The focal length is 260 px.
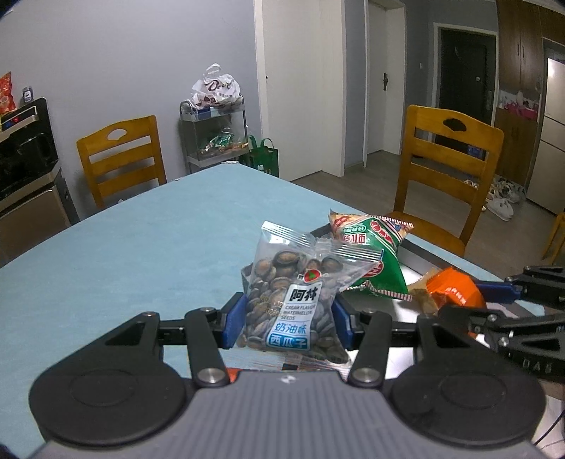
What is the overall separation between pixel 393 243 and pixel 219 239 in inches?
10.21

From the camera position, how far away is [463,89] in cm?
256.5

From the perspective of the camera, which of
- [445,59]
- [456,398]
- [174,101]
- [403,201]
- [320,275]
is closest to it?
[456,398]

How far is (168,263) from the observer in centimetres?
36.0

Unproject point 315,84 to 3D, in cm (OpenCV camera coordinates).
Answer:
(24.6, -129.0, 197.3)

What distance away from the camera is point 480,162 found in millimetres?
756

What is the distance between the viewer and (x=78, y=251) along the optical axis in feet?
1.269

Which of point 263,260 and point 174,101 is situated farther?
point 174,101

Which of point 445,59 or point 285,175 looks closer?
point 285,175

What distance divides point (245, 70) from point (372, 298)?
1635mm

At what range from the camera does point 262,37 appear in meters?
1.356

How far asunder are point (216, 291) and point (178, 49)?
143.7 cm

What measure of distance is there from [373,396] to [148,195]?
0.631 meters

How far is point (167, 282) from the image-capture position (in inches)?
12.81

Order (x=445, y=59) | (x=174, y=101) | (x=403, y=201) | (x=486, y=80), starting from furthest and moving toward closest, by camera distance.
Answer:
(x=445, y=59)
(x=486, y=80)
(x=174, y=101)
(x=403, y=201)

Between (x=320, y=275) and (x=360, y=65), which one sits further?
(x=360, y=65)

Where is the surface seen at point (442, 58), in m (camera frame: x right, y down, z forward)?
(2.185, -2.462, 2.551)

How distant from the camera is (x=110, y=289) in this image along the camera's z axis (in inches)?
12.34

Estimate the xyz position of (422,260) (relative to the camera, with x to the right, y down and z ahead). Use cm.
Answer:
(17.1, 3.2, 29.8)

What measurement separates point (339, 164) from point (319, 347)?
2444mm

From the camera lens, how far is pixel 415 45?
7.844 ft

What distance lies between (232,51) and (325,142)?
129.3 centimetres

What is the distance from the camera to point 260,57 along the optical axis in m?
1.436
